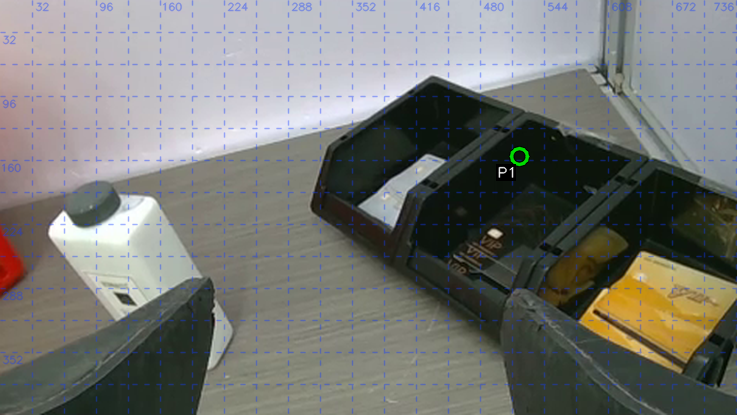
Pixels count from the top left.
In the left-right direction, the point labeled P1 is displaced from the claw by 5 inches right.
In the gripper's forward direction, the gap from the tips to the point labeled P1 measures 12 inches.
